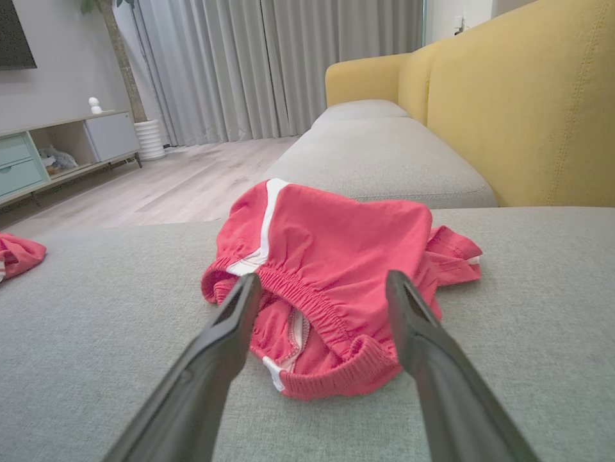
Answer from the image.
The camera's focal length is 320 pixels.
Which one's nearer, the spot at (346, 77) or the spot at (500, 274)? That's the spot at (500, 274).
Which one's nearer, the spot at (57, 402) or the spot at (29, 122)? That's the spot at (57, 402).
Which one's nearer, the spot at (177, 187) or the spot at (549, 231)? That's the spot at (549, 231).
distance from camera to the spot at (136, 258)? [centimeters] Close to 39.5 cm.
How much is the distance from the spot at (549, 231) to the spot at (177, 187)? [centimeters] 226.0 cm
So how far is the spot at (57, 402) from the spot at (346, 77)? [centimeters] Roughly 304.7 cm.
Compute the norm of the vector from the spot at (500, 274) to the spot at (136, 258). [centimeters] That's roughly 40.4 cm.
